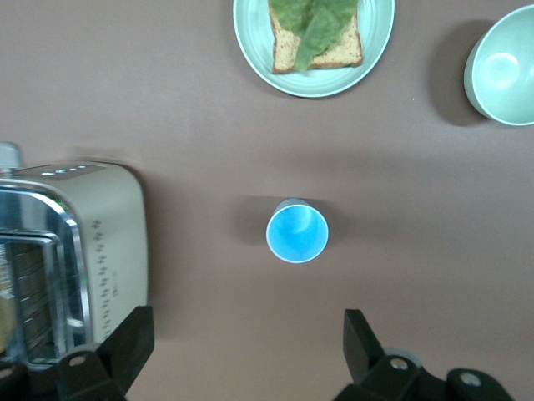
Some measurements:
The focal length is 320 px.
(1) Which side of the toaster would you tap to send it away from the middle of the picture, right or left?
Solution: right
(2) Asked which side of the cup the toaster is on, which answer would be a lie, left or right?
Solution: right
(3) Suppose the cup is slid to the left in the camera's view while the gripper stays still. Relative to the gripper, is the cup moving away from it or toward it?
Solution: toward it
